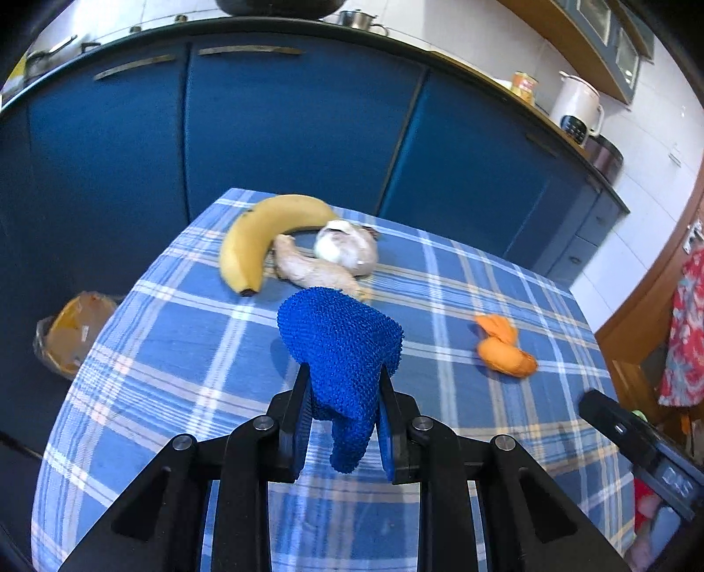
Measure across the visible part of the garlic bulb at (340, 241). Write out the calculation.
Real size: about 5.4 cm
Edges: (319, 231), (377, 260)
Size in pixels = sqrt((377 - 319)^2 + (260 - 231)^2) = 65 px
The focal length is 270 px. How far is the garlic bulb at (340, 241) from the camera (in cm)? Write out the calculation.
Distance from the camera = focal length * real size / size in pixels = 270 * 5.4 / 65 = 22.4 cm
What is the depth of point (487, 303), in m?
0.253
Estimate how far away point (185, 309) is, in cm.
17.2
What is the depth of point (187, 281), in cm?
19.0
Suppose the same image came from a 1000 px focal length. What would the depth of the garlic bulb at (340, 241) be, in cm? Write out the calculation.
Distance from the camera = focal length * real size / size in pixels = 1000 * 5.4 / 65 = 83.1 cm
